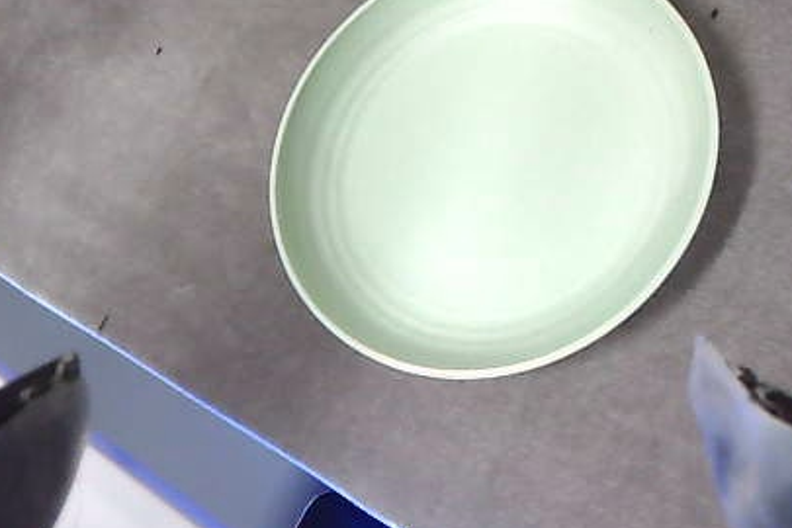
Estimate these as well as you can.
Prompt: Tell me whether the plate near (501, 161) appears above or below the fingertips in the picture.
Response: Above

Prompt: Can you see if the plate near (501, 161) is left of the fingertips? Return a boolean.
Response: False

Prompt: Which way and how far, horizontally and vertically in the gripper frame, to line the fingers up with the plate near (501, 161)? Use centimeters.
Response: Right 4.7 centimeters, then down 5.1 centimeters

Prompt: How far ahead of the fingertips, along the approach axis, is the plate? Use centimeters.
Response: 26.1 centimeters

